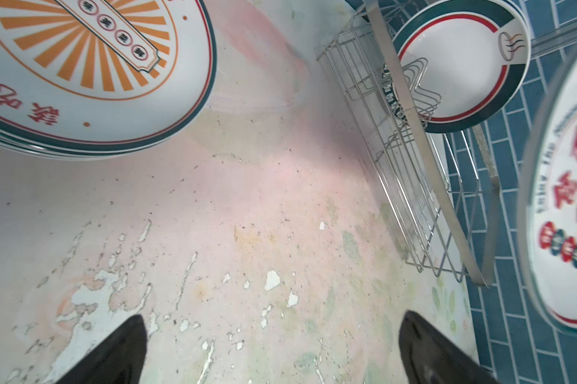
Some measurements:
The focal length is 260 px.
The end effector points straight at the top plate @ (64, 42) after shifting 13 centimetres to the left and 8 centimetres up.
Projected onto the approach axis, the distance from the fingertips to the top plate @ (64, 42) comes to 12 centimetres.
